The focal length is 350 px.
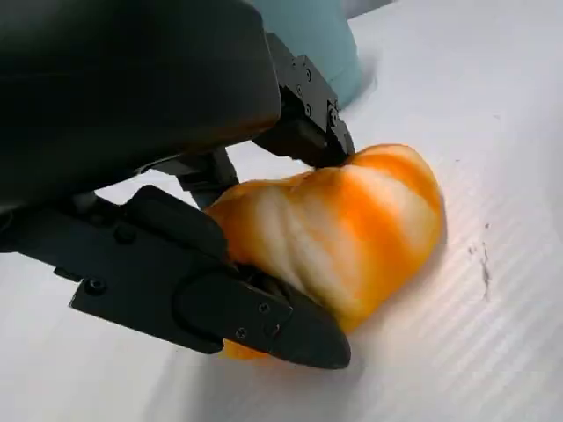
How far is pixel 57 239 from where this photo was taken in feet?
0.236

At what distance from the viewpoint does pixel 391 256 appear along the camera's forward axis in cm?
11.5

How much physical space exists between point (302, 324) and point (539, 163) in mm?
109

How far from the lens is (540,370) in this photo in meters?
0.091

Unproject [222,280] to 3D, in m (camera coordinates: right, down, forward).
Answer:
(-0.016, 0.017, 0.086)

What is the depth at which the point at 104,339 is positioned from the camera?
0.207m

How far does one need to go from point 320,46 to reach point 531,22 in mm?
119

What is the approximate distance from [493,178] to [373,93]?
11.9 centimetres

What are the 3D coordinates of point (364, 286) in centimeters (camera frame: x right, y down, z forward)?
(2.5, 2.4, 11.3)

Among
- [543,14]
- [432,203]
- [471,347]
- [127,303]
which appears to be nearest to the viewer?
[127,303]

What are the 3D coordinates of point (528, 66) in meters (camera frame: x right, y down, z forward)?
(0.120, -0.073, 0.169)

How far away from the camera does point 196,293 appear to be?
85mm

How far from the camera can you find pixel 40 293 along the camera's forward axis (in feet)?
1.023

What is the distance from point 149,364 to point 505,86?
224 millimetres

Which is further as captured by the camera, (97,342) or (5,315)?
(5,315)

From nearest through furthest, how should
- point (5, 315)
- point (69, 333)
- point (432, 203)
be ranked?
point (432, 203) < point (69, 333) < point (5, 315)

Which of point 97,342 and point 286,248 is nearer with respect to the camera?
point 286,248

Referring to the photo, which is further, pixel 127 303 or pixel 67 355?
pixel 67 355

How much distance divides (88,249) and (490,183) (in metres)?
0.139

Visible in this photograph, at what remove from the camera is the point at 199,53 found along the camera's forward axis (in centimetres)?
6.9

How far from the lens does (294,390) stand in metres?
0.123

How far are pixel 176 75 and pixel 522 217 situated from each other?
120 mm

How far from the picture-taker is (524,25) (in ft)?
0.635
